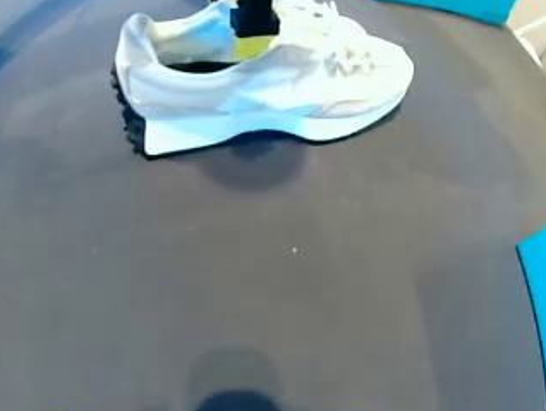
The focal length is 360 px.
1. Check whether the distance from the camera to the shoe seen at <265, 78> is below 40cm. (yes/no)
yes
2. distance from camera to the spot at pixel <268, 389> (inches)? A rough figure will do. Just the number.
9
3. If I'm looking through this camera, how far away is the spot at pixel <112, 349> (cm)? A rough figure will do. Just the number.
24
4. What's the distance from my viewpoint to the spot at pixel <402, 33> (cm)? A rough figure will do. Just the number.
46
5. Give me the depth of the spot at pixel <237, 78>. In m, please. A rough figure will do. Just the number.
0.26
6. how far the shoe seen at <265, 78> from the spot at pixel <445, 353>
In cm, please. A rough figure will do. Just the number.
27
